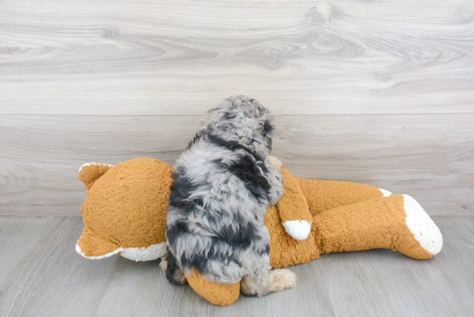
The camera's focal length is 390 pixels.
- Longest side of the plush toy — how long?
- I'd guess 627 millimeters.
- check: width of the plush toy < 580 millimeters?
- Yep.
- Estimate the merle puppy at (226, 202)'s real width, not how big it looks in the image.
- 160 millimeters or so.
- From this vantage point, how far off is the merle puppy at (226, 202)?
- 573 millimeters, roughly.
- The plush toy is how far from the camera?
- About 660 millimeters from the camera.
